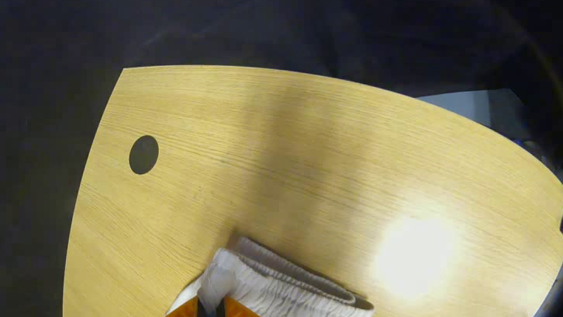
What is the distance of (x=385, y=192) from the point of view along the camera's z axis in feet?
0.690

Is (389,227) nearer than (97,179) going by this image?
Yes

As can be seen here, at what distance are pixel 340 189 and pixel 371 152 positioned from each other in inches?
1.93

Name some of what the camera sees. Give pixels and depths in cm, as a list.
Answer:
- trousers [286,292]: 17.2 cm

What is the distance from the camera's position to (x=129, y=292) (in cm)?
24.1

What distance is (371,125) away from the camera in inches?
9.10

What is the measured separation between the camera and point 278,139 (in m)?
0.252

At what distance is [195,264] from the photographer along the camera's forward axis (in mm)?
233

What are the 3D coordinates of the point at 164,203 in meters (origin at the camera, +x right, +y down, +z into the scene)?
(-0.138, 0.059, 0.266)

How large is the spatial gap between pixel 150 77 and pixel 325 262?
382 millimetres

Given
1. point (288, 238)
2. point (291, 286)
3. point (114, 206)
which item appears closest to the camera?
point (291, 286)

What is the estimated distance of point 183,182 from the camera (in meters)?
0.267

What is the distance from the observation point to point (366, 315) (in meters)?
0.163

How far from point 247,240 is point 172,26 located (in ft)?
1.343

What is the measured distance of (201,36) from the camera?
0.405 meters

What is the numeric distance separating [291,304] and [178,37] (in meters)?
0.478

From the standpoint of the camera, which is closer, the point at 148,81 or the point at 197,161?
the point at 197,161

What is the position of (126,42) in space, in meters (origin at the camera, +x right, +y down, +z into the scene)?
(-0.234, -0.237, 0.316)
